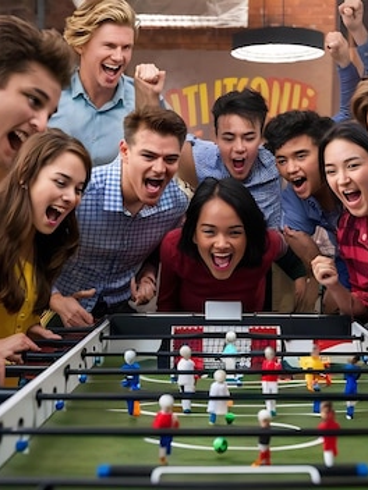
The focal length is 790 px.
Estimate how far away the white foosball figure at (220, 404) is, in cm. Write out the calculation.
Opposite edges: (221, 369), (215, 424)
Real span ≈ 12.6 cm
Span in pixels = √((221 - 215)² + (424 - 369)²) = 55 px
Distance = focal length · real span / span in pixels = 790 · 12.6 / 55 = 181.0 cm
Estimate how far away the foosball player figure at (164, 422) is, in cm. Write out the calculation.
Opposite edges: (168, 394), (162, 465)
Real span ≈ 14.1 cm
Span in pixels = √((168 - 162)² + (465 - 394)²) = 71 px
Distance = focal length · real span / span in pixels = 790 · 14.1 / 71 = 156.9 cm
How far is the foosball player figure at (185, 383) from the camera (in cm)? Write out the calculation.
Opposite edges: (184, 345), (187, 413)
Real span ≈ 18.4 cm
Span in pixels = √((187 - 184)² + (413 - 345)²) = 68 px
Distance = focal length · real span / span in pixels = 790 · 18.4 / 68 = 213.8 cm
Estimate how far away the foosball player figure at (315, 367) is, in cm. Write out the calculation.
Opposite edges: (313, 343), (326, 385)
Real span ≈ 12.7 cm
Span in pixels = √((326 - 313)² + (385 - 343)²) = 44 px
Distance = focal length · real span / span in pixels = 790 · 12.7 / 44 = 228.0 cm
